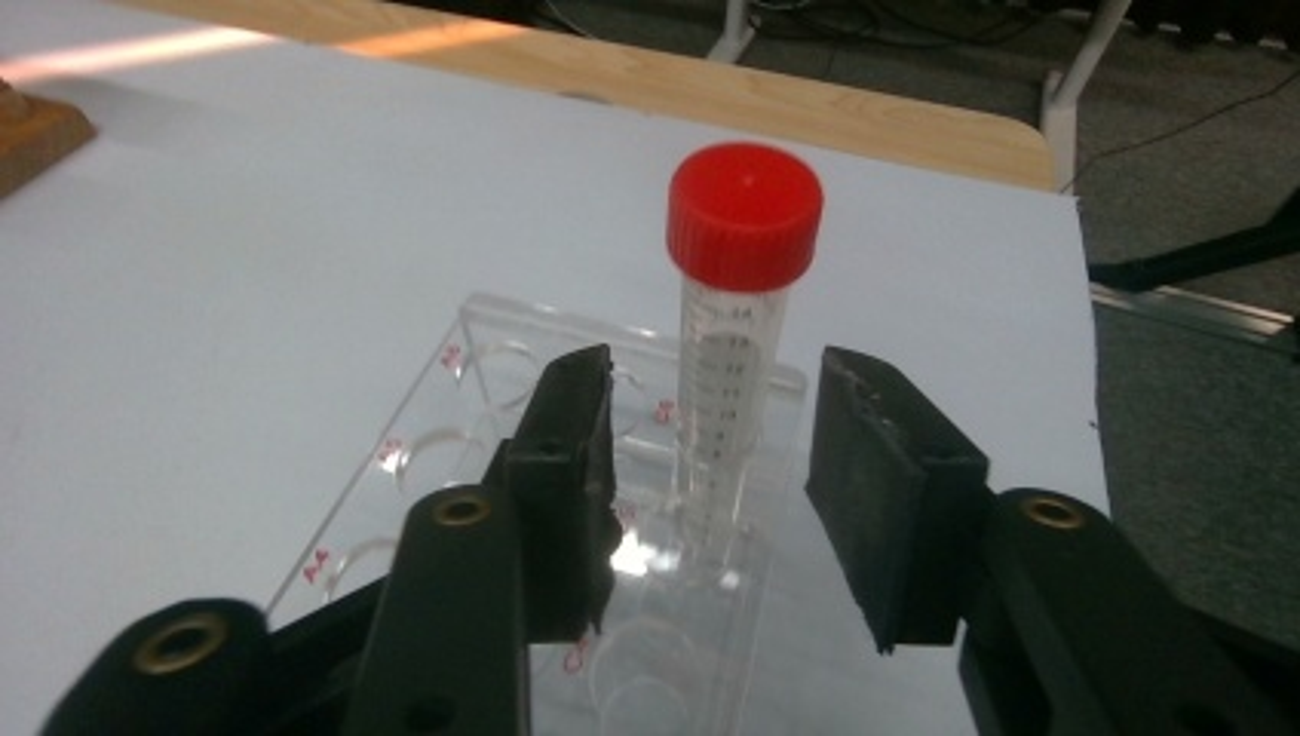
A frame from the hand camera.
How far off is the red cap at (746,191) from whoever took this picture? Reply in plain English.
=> The red cap at (746,191) appears at a camera distance of 8.9 centimeters.
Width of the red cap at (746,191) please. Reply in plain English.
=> Side to side, the width of the red cap at (746,191) is about 2.0 centimeters.
